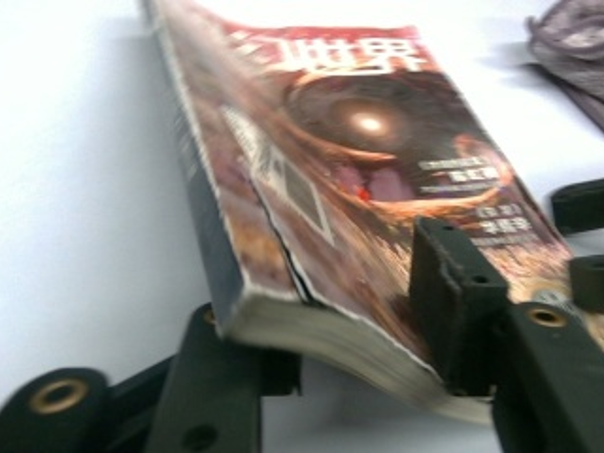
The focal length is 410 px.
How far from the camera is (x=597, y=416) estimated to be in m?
0.048

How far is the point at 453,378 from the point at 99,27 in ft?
0.887

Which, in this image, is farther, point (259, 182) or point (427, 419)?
point (427, 419)

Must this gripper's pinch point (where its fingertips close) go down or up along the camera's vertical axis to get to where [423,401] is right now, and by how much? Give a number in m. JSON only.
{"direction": "down", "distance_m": 0.032}

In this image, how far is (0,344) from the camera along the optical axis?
0.406 feet

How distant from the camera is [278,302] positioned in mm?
65

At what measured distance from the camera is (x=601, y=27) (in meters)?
0.311

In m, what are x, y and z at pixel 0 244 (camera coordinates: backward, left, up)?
(-0.145, 0.104, -0.006)

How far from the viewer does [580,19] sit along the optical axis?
31.4cm

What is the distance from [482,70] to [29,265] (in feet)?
1.032

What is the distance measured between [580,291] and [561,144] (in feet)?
0.481

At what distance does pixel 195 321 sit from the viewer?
0.075m

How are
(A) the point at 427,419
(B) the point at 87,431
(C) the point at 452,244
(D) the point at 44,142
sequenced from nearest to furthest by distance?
(B) the point at 87,431, (C) the point at 452,244, (A) the point at 427,419, (D) the point at 44,142

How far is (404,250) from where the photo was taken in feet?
0.531

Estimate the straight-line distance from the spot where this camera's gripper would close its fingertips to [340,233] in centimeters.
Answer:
2.0

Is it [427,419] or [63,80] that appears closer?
[427,419]

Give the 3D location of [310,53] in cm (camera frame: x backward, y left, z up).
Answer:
(-24.4, -0.5, 10.3)

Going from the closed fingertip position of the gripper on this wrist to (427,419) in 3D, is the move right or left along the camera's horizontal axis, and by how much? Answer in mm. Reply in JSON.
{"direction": "right", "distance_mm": 26}

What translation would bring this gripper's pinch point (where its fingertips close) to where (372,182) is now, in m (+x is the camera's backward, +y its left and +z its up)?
(-0.073, -0.018, 0.028)

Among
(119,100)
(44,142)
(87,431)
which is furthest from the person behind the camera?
(119,100)

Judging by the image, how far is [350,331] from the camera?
73 mm

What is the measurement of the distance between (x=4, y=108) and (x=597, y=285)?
25.8cm

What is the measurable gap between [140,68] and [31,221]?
0.113m

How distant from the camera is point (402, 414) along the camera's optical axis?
12.8 centimetres

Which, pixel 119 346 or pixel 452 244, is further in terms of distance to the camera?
pixel 119 346

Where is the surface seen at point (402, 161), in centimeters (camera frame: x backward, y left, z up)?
(-19.9, -5.0, 3.2)
